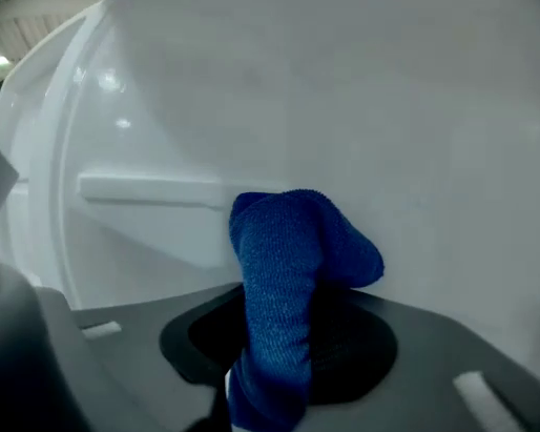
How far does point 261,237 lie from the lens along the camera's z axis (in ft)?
0.25

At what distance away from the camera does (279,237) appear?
7.3 cm

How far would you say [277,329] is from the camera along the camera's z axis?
0.212 ft

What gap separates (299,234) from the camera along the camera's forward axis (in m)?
0.07

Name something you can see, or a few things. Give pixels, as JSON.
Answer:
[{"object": "white inner wall", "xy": [399, 151]}, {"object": "cloth", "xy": [290, 289]}]
